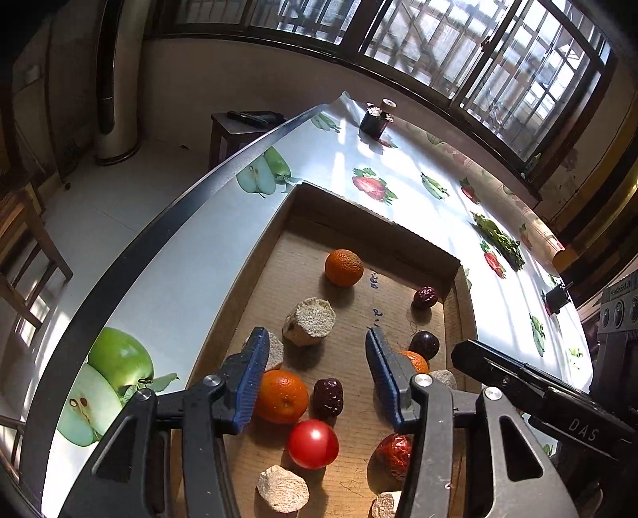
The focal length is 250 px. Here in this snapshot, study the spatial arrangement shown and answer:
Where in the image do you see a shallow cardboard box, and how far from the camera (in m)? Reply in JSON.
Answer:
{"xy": [255, 287], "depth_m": 0.184}

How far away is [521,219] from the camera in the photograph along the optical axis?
21.28 inches

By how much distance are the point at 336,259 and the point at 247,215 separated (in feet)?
0.297

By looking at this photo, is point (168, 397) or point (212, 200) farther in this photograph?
point (212, 200)

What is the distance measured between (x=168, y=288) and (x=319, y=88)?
3.983ft

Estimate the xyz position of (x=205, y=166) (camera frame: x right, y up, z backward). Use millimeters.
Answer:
(-716, 650, -1355)

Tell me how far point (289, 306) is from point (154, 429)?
0.447 ft

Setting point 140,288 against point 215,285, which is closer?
point 140,288

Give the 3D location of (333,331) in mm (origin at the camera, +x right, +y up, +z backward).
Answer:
(11, -48, -182)

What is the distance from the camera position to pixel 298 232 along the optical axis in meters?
0.231

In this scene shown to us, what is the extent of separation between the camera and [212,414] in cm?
6.1

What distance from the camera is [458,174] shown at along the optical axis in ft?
1.775

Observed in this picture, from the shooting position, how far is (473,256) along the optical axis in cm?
33.9

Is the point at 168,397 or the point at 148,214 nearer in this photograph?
the point at 168,397

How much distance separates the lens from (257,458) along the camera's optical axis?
0.113m

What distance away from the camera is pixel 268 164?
0.254 m

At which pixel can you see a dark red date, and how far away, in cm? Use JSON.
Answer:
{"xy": [327, 397], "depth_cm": 13.8}

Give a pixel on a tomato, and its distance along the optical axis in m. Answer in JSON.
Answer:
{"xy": [313, 444], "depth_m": 0.108}

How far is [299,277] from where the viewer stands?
0.661 ft

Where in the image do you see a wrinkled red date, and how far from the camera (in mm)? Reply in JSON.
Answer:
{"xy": [424, 297], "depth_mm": 216}

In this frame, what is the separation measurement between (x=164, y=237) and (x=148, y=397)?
0.150m
